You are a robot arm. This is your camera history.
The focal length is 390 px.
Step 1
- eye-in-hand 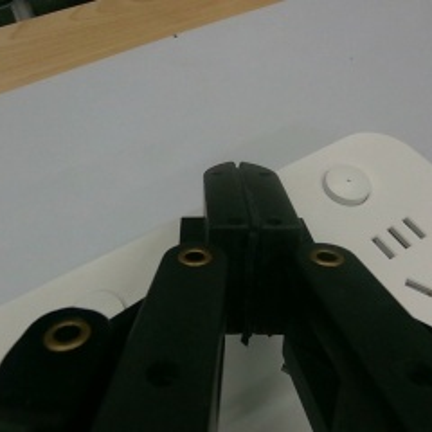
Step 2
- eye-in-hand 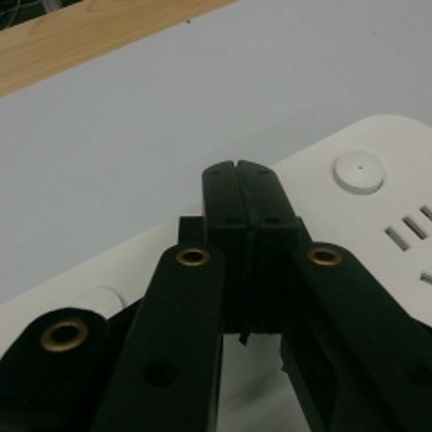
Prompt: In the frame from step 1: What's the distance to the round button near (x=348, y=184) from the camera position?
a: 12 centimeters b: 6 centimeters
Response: a

